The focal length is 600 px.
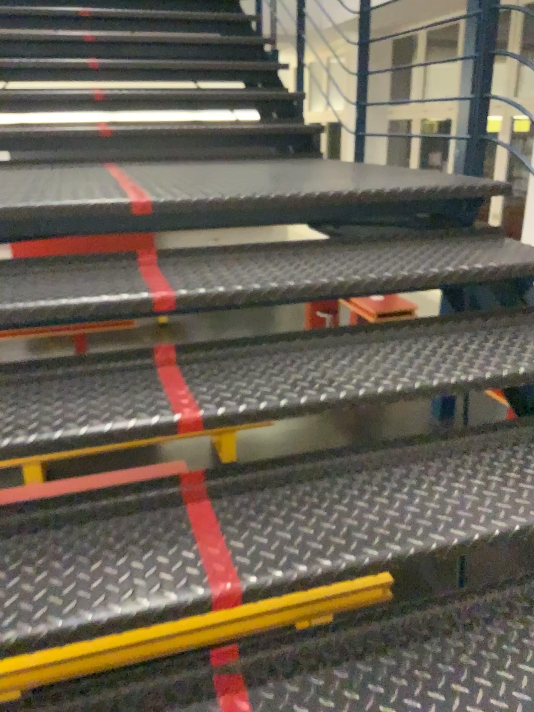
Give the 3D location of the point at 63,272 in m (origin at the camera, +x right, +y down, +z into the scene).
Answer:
(-0.52, -0.20, 1.55)

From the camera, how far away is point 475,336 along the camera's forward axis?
1560 mm

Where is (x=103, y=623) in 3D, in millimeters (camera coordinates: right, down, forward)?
(-252, 426, 928)

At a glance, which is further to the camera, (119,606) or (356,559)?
(356,559)

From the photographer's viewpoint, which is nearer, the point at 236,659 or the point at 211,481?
the point at 236,659

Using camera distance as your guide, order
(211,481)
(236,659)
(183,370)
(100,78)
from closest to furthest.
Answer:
(236,659), (211,481), (183,370), (100,78)

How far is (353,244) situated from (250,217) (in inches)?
12.6

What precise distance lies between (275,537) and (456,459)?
1.62 ft

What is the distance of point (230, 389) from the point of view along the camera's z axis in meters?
1.29

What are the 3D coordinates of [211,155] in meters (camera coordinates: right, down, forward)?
(-0.27, -0.96, 2.99)

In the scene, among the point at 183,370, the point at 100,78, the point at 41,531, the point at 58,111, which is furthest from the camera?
the point at 100,78

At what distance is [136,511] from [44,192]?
53.0 inches

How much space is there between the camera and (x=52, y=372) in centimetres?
138

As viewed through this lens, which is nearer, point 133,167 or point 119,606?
point 119,606

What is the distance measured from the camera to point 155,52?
3607mm

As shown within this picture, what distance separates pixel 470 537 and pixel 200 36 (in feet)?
11.7

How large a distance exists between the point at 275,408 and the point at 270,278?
15.6 inches

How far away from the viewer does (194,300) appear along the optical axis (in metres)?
1.40

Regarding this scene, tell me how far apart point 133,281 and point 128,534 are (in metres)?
0.65

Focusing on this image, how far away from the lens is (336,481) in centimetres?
126

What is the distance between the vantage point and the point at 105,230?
1617 millimetres

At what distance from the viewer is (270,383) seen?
4.31 feet

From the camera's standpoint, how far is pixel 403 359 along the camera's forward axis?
1433 millimetres
